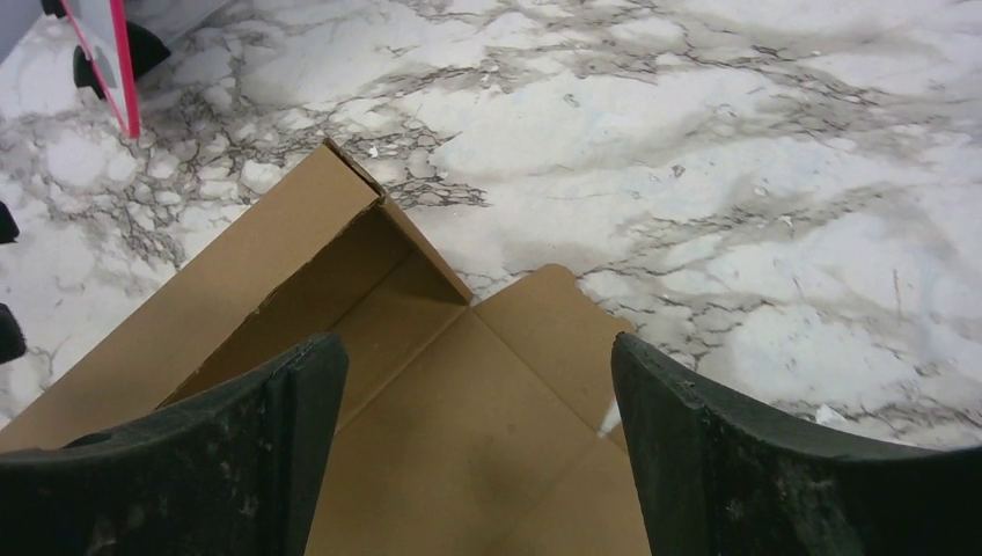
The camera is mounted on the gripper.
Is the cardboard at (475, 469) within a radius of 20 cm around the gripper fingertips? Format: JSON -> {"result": true}
